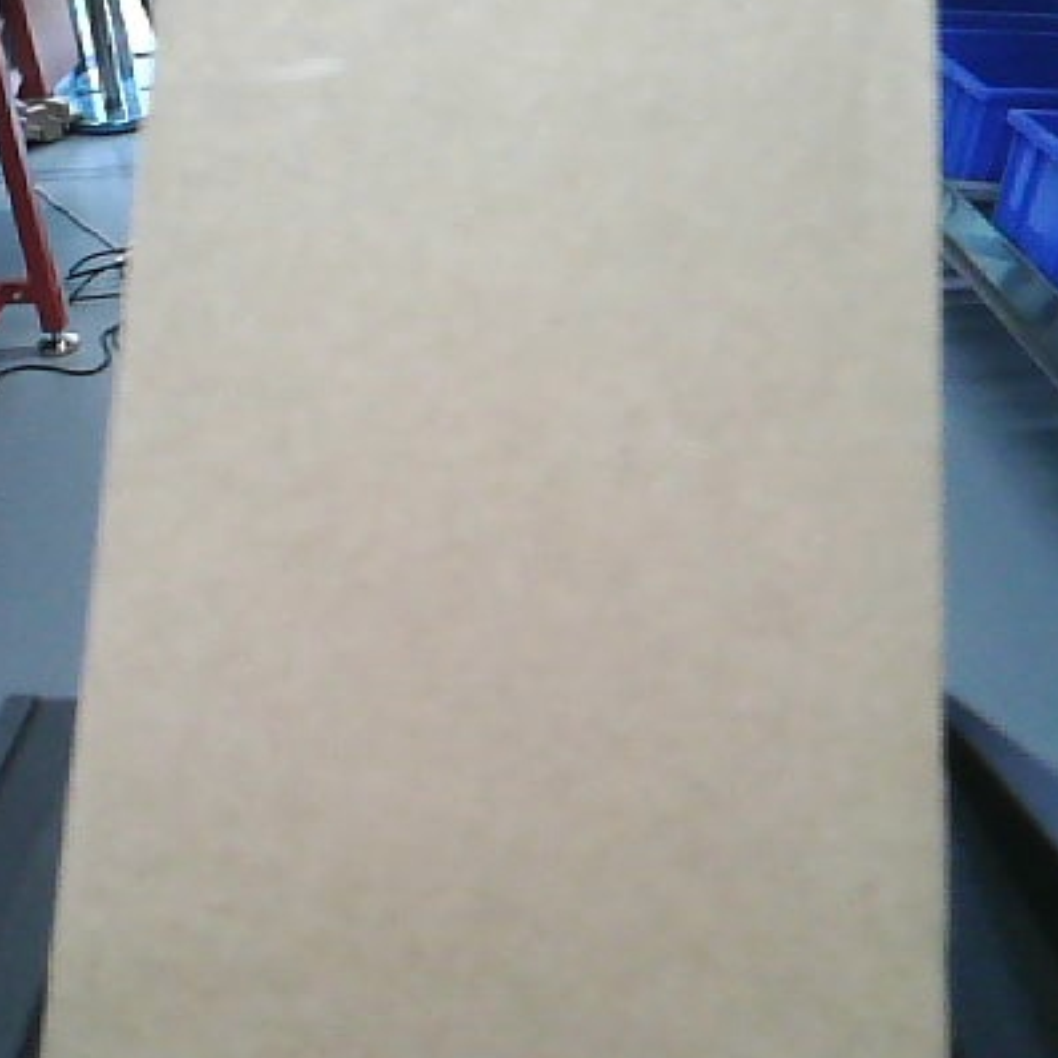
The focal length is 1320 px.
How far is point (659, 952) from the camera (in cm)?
7.2
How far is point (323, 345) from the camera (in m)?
0.078
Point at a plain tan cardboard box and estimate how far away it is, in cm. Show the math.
Pixel: (521, 489)
Endpoints: (107, 461), (939, 461)
Span in pixels = 939 − 107 = 832 px
Real span ≈ 4.8 cm
Distance from the camera = focal length × real span ÷ span in pixels = 1320 × 4.8 ÷ 832 = 7.6 cm
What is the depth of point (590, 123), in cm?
7.9
